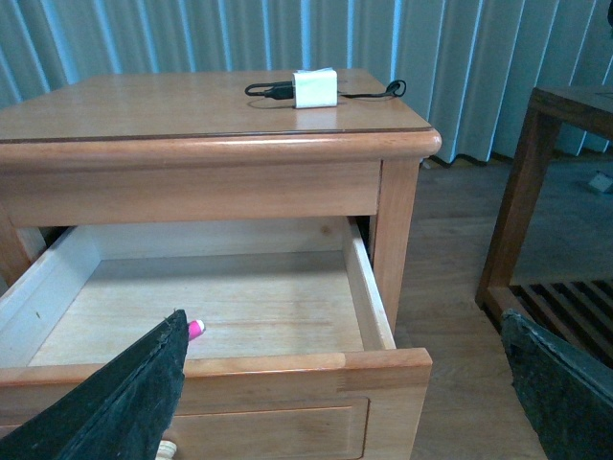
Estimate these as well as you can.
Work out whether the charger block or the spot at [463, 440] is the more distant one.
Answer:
Of the two, the charger block and the spot at [463, 440], the farther is the spot at [463, 440].
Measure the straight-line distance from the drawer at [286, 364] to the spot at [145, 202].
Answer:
The straight-line distance between the drawer at [286, 364] and the spot at [145, 202] is 22.9 cm.
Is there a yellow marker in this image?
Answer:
No
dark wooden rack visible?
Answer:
Yes
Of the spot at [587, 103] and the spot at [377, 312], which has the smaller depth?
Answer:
Of the spot at [587, 103] and the spot at [377, 312], the one in front from the camera's view is the spot at [377, 312].
